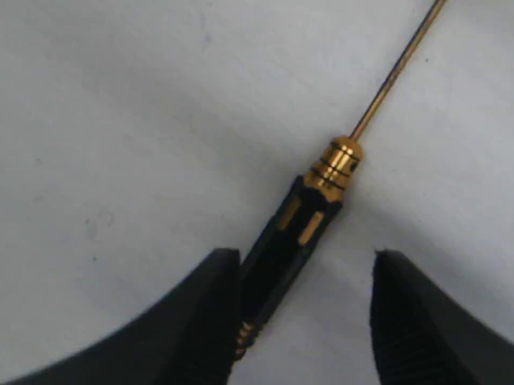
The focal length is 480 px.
Along the viewing direction, how far away is the screwdriver at (296,235)? Answer in cm. No need to be exact.

16 cm

